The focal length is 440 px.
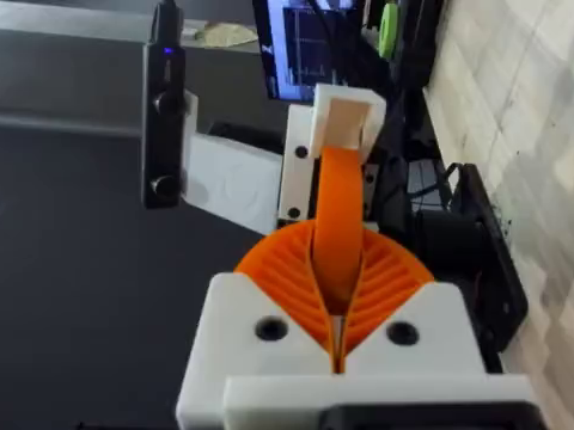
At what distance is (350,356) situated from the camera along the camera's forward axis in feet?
0.42

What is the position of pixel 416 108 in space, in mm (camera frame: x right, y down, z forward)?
(289, -239, 950)

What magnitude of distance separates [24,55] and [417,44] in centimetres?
339.1

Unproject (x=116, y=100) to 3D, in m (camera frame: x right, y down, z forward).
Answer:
(-1.243, -0.841, 3.317)

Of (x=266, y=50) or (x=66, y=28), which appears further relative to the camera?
(x=66, y=28)

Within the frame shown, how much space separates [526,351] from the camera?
32.5cm

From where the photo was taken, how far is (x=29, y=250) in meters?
2.56

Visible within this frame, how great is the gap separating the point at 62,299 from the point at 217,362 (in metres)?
2.45

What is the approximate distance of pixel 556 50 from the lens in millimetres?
315

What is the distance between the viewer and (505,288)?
1.153 feet

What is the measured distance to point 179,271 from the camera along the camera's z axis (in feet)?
7.92

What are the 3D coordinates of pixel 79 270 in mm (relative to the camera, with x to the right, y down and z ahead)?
(-1096, 295, 2435)

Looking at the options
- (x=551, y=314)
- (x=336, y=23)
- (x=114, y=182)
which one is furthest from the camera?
(x=114, y=182)

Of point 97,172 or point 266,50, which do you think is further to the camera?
point 97,172

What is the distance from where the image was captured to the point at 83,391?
1.92 metres

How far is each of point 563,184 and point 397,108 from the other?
0.71 meters

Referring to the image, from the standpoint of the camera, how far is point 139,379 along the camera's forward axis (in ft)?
6.41

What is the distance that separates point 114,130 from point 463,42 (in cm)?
330.1

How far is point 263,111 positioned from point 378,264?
3265 mm

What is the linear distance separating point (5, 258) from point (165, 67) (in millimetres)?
2637

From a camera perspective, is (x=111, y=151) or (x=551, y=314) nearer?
(x=551, y=314)

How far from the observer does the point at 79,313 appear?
7.304ft

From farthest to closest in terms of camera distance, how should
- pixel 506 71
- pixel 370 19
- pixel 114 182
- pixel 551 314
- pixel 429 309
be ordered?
1. pixel 114 182
2. pixel 370 19
3. pixel 506 71
4. pixel 551 314
5. pixel 429 309
